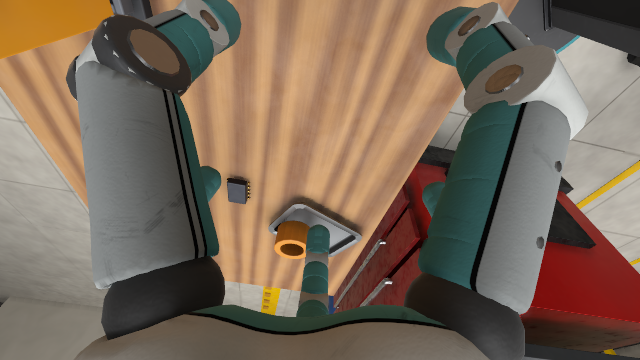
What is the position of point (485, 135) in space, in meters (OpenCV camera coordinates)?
(0.033, -0.009, 0.049)

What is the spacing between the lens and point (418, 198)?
99.9 cm

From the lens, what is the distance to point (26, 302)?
3495 millimetres

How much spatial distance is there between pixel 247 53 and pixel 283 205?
271 millimetres

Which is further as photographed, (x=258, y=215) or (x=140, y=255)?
(x=258, y=215)

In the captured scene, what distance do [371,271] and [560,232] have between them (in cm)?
77.0

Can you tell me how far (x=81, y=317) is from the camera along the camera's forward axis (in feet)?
11.480

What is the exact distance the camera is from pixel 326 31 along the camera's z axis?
265 mm

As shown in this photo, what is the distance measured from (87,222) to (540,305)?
2.976 metres

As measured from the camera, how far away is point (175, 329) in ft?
0.113

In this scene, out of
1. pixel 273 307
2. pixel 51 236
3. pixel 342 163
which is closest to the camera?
pixel 342 163

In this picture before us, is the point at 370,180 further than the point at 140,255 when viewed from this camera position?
Yes

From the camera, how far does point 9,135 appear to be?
1478 mm

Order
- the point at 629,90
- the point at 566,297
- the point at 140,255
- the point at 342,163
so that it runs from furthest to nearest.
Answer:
1. the point at 629,90
2. the point at 566,297
3. the point at 342,163
4. the point at 140,255

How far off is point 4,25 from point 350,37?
10.24 inches

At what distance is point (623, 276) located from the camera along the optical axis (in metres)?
0.866

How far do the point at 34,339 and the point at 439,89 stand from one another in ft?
17.735

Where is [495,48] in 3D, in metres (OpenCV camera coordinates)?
(0.044, -0.033, 0.061)

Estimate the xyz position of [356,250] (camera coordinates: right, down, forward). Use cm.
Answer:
(8.5, 16.4, 56.7)

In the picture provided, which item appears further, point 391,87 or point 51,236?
point 51,236

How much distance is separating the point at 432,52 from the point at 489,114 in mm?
59

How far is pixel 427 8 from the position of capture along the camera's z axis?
9.68 inches

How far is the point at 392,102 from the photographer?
31.6 cm
